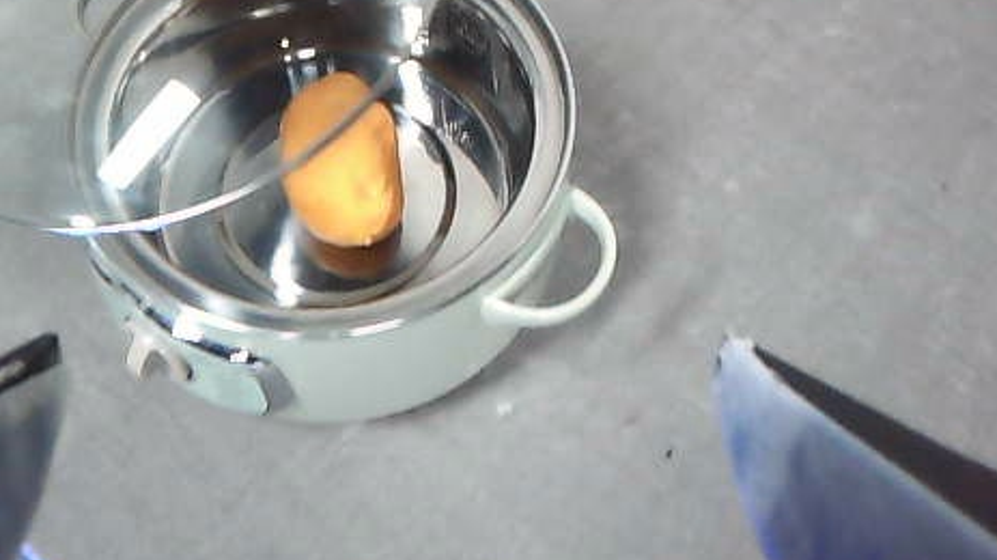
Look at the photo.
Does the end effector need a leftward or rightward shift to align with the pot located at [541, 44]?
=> right
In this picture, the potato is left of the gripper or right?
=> left
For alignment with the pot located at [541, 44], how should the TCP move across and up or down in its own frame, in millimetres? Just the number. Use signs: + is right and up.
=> 72, -40
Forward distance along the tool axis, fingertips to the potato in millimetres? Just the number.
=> 326
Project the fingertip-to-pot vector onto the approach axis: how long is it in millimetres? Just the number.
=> 344
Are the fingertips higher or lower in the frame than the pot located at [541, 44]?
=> lower
